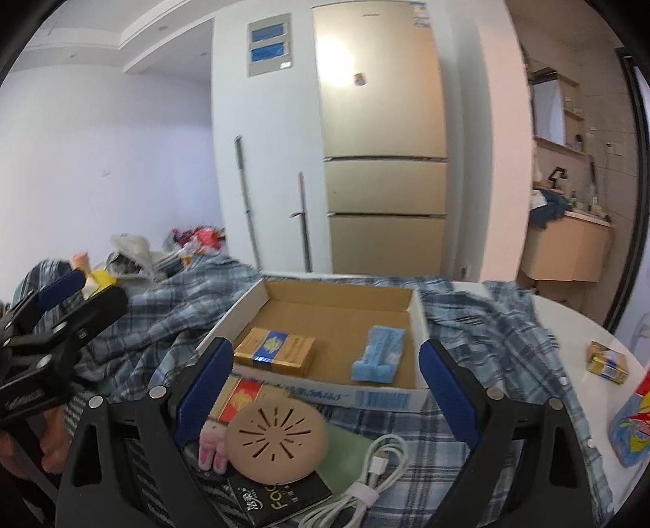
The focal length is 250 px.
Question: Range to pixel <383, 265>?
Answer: The depth is 113.4 cm.

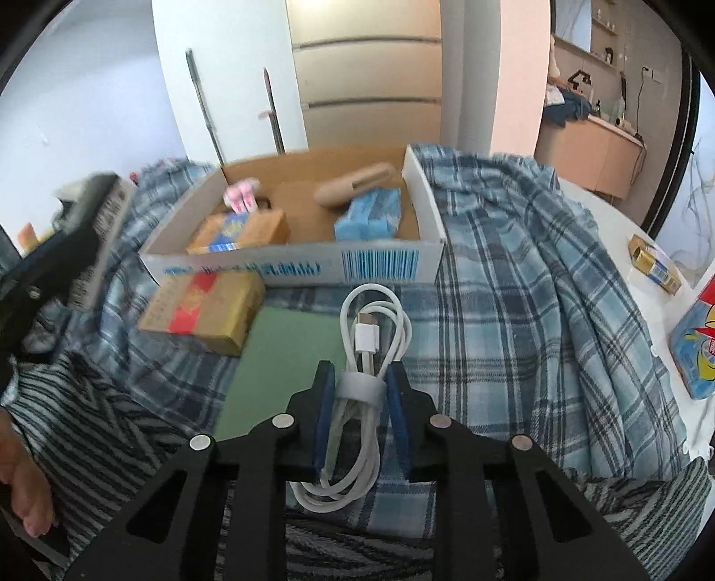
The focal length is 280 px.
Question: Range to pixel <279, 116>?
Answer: The depth is 125.4 cm.

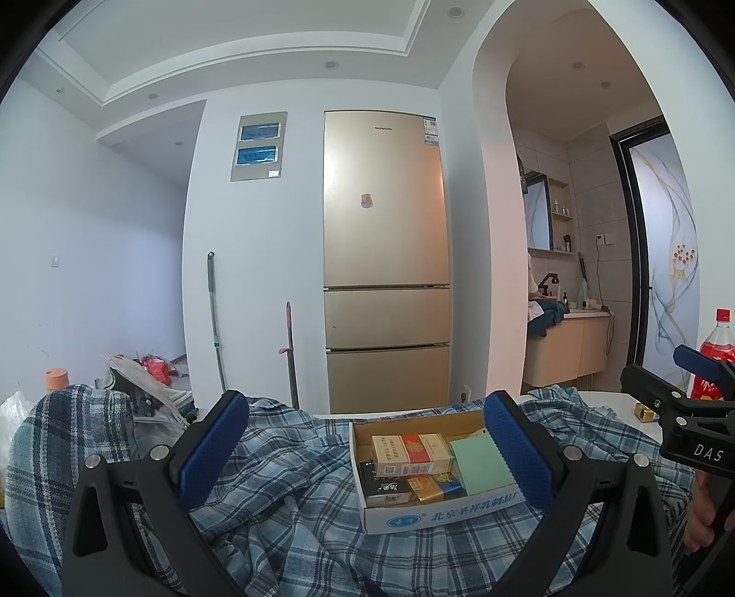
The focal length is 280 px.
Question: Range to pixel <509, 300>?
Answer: The depth is 128.3 cm.

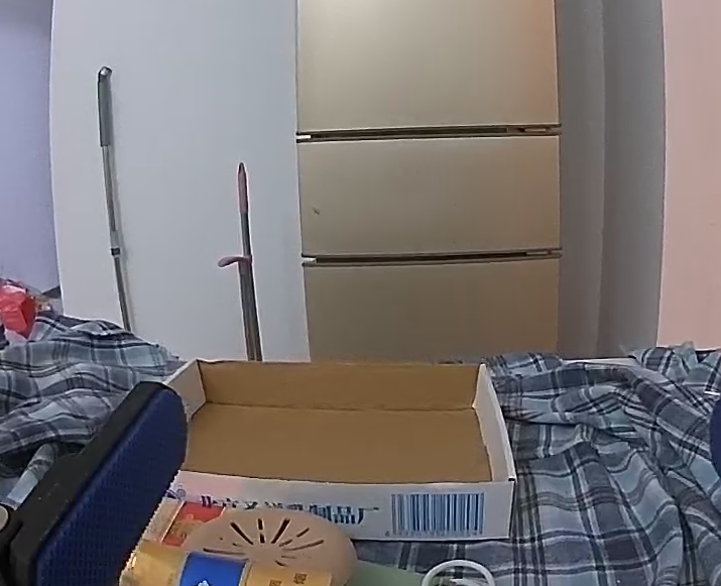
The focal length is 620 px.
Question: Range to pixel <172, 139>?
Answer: The depth is 173.8 cm.

